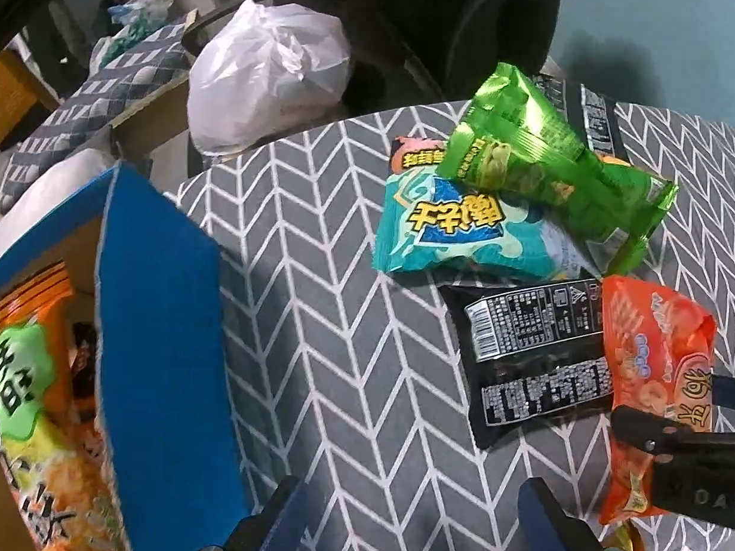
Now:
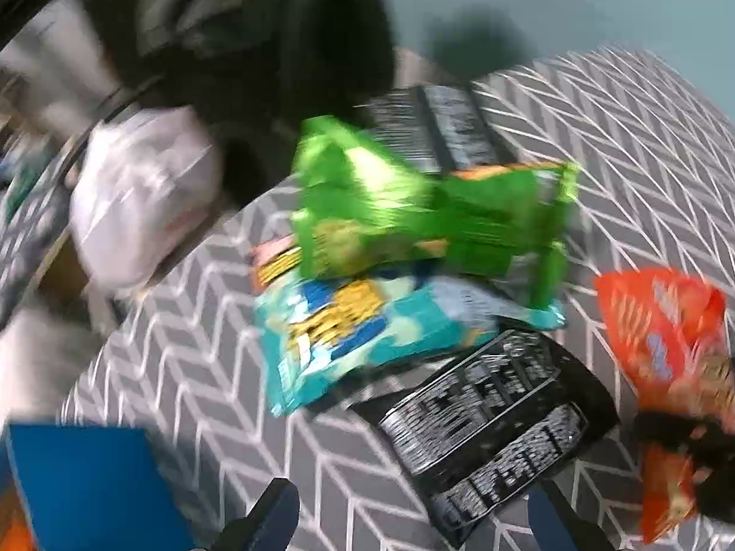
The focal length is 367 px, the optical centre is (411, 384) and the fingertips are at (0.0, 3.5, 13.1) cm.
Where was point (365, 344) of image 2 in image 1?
[476, 242]
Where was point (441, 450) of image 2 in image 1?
[511, 346]
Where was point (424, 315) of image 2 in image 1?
[528, 242]
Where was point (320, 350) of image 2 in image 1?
[436, 231]
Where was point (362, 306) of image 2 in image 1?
[483, 214]
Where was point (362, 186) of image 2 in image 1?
[525, 125]
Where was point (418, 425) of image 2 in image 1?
[501, 318]
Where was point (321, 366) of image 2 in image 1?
[433, 244]
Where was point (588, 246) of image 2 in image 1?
[660, 257]
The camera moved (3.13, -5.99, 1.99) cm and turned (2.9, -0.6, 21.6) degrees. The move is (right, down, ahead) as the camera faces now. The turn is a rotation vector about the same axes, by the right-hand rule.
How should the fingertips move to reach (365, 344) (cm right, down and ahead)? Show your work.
In image 1: (476, 242)
Lens distortion: too large to triangulate
Depth ≈ 18.6 cm
Right of the camera = (x − centre x) × depth ÷ focal length = (365 − 411) × 18.6 ÷ 367 = -2.3 cm
Down from the camera = (y − centre y) × depth ÷ focal length = (344 − 384) × 18.6 ÷ 367 = -2.0 cm
From the fingertips = (right, down, depth) − fingertips = (-2.3, -2.0, 18.6) − (0.0, 3.5, 13.1) = (-2.3, -5.5, 5.5) cm
Between the fingers? no
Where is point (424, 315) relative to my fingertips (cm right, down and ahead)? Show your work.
In image 1: (528, 242)
Lens distortion: too large to triangulate
Depth ≈ 18.8 cm
Right of the camera = (x − centre x) × depth ÷ focal length = (424 − 411) × 18.8 ÷ 367 = 0.7 cm
Down from the camera = (y − centre y) × depth ÷ focal length = (315 − 384) × 18.8 ÷ 367 = -3.5 cm
From the fingertips = (right, down, depth) − fingertips = (0.7, -3.5, 18.8) − (0.0, 3.5, 13.1) = (0.7, -7.0, 5.7) cm
Between the fingers? no
